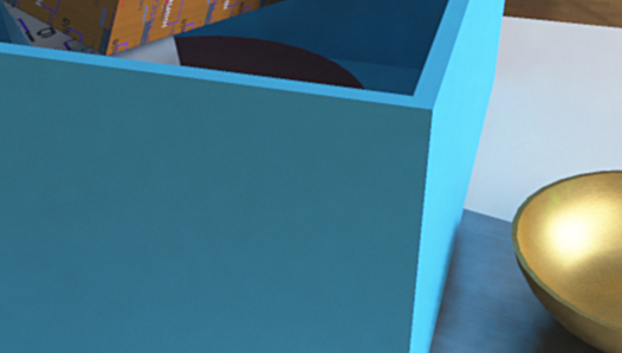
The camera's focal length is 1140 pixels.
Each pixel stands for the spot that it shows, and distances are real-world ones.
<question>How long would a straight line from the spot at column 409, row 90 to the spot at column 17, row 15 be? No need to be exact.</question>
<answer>They're about 0.29 metres apart.</answer>
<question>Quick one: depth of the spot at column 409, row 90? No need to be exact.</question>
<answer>Close to 0.78 metres.</answer>
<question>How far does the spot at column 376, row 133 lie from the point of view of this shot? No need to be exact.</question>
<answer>About 0.39 metres.</answer>
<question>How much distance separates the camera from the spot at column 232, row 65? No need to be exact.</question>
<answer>I'd estimate 0.78 metres.</answer>
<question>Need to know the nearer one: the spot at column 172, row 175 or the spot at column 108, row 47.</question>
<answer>The spot at column 172, row 175 sits closer.</answer>
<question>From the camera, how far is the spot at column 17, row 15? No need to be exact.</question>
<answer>Estimated at 0.60 metres.</answer>
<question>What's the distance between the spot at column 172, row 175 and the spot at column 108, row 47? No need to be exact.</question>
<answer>They're about 0.10 metres apart.</answer>
